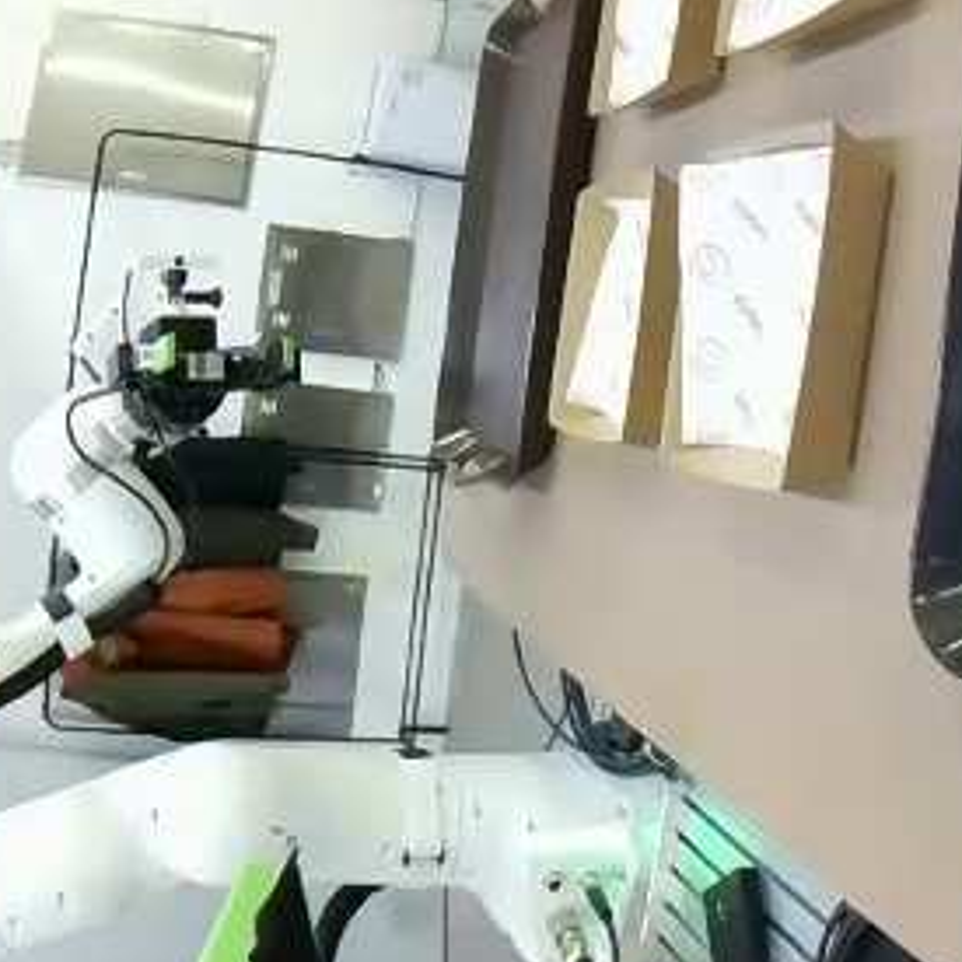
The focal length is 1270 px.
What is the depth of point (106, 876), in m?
0.898
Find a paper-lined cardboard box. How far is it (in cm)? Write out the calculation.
Position in the image: (617, 299)
Edges: (603, 437), (633, 177)
Span in the image = sqrt((633 - 603)^2 + (437 - 177)^2) = 262 px
Physical span ≈ 15.2 cm
Depth = focal length * physical span / span in the image = 1270 * 15.2 / 262 = 73.7 cm
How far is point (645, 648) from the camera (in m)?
0.676
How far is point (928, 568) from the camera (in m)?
0.387
